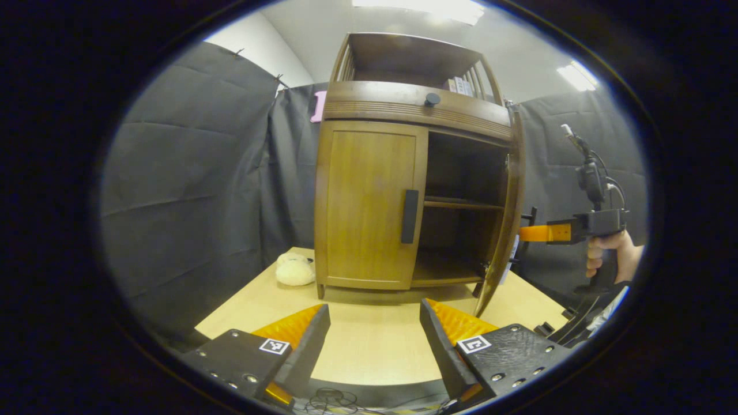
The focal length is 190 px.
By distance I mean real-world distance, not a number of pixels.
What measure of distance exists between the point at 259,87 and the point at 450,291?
1914mm

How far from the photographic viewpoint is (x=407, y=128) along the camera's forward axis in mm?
447

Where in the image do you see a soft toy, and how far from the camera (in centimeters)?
(295,270), 63.7 centimeters

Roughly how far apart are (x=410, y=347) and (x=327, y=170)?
58.3cm

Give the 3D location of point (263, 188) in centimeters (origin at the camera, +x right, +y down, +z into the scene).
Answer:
(-75.7, -17.5, 115.6)

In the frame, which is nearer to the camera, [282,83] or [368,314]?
[368,314]

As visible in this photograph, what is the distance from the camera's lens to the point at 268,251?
1213mm

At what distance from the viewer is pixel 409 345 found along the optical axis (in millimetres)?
355

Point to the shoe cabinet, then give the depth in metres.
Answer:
(412,173), 0.467 metres

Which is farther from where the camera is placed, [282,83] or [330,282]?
[282,83]

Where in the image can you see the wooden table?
(369, 351)

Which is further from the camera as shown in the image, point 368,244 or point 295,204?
point 295,204

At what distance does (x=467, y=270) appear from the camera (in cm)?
60.4

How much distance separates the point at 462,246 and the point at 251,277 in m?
1.316

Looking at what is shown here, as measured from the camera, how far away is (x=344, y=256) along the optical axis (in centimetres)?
51.0

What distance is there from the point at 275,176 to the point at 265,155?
207 millimetres

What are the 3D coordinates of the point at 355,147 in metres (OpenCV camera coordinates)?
(-0.037, -0.187, 0.455)

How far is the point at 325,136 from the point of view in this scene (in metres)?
0.451

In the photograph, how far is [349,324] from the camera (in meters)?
0.462

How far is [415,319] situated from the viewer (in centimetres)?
48.4
